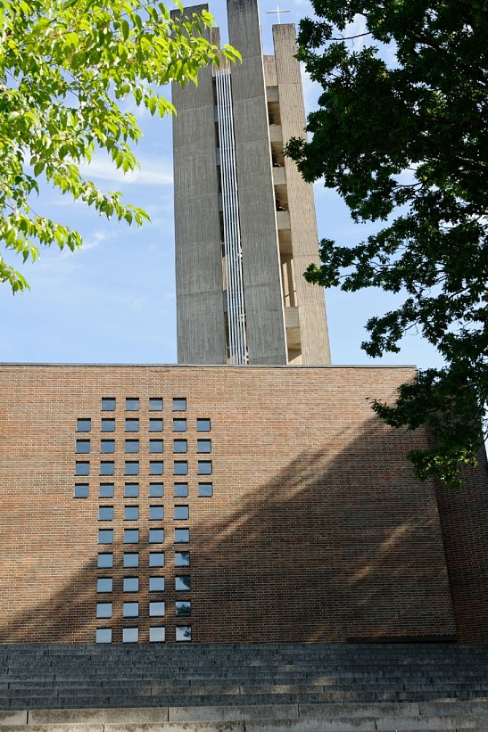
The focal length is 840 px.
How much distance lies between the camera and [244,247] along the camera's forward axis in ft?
119

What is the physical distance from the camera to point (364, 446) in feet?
73.9

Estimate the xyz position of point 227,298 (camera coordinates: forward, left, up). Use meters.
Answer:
(36.04, 0.69, 2.93)

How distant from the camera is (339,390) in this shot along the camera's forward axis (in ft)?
76.3

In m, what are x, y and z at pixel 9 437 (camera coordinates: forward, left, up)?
(21.43, 6.01, -1.83)

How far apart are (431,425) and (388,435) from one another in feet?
23.2

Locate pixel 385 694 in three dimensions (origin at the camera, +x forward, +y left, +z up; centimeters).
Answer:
(911, -152, -352)

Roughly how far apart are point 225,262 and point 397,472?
1703 centimetres

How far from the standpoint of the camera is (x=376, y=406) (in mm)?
17401

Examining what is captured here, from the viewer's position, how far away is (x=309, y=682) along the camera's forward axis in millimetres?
10500

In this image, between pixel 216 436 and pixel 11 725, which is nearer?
pixel 11 725

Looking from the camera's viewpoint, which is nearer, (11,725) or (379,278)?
(11,725)

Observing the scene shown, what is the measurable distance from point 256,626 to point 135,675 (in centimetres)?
996

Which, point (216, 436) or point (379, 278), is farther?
point (216, 436)

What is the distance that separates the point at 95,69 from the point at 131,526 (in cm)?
1462

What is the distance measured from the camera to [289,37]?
41.6 meters

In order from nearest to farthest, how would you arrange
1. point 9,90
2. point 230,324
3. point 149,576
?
point 9,90 < point 149,576 < point 230,324

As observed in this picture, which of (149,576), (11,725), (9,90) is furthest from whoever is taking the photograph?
(149,576)

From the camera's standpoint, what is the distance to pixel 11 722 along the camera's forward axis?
20.2 ft

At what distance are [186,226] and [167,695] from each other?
98.4 ft

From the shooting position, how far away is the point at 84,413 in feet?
71.9

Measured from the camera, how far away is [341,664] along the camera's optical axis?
12185mm

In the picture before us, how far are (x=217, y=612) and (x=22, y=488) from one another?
5700mm
